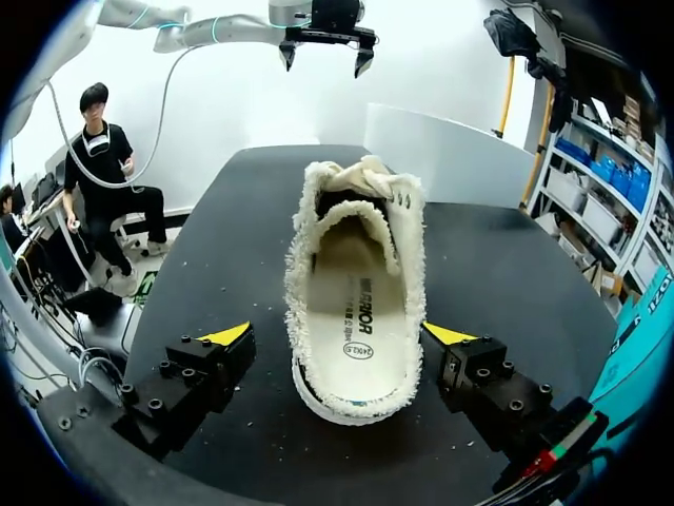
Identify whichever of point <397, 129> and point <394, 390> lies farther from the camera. Point <397, 129>
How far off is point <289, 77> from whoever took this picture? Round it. 40 inches
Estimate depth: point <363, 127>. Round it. 51 inches
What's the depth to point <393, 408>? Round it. 3 inches
